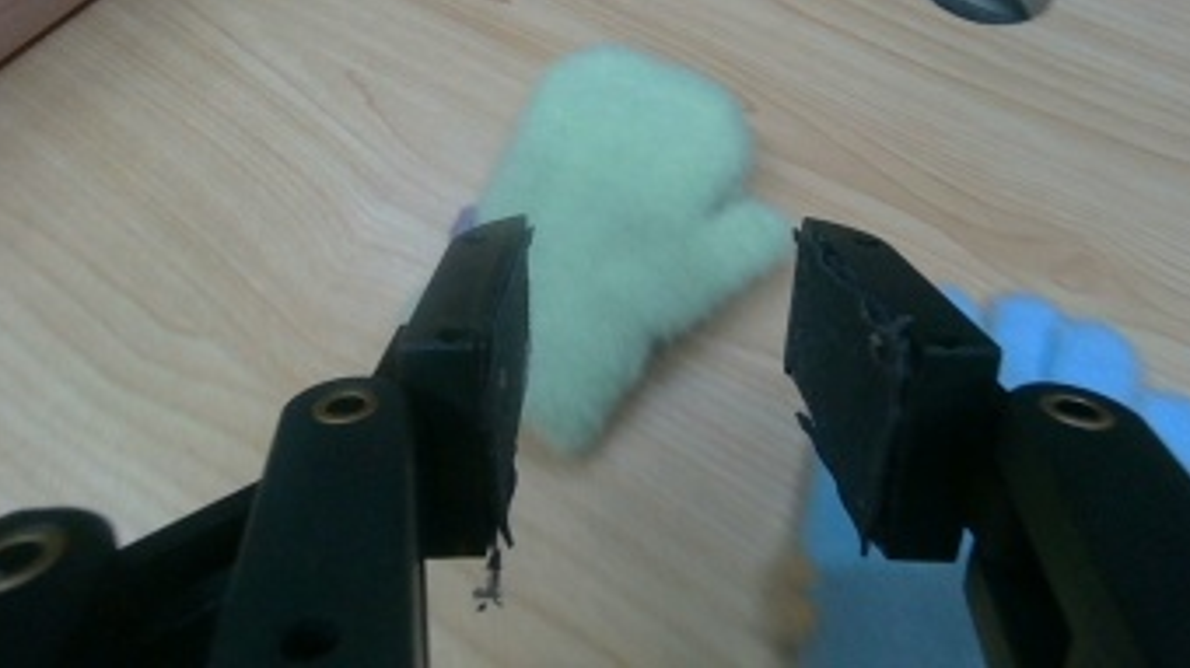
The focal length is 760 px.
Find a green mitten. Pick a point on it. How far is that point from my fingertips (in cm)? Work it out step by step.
Where the fingertips would meet: pixel (646, 292), depth ≈ 11.2 cm
Green mitten: pixel (621, 173), depth ≈ 20.6 cm
Forward = object depth - fingertip depth = 20.6 - 11.2 = 9.4 cm
Right of the fingertips ≈ 0.0 cm
Down from the fingertips ≈ -2.7 cm
Distance = √(forward² + right² + down²) = √(9.4² + 0.0² + (-2.7)²) = 9.8 cm
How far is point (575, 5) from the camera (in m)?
0.273
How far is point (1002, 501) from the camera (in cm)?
7.0
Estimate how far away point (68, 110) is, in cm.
25.1
